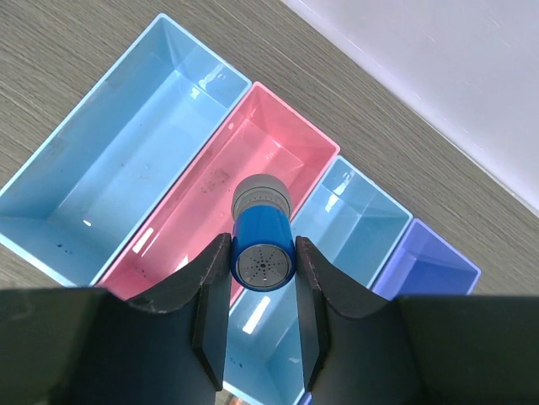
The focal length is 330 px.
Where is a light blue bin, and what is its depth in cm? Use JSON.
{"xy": [77, 200], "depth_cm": 25.5}
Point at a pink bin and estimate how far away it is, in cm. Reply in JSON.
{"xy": [264, 137], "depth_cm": 28.8}
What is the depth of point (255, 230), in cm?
13.8
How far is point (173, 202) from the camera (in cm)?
24.1
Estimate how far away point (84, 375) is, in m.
0.04
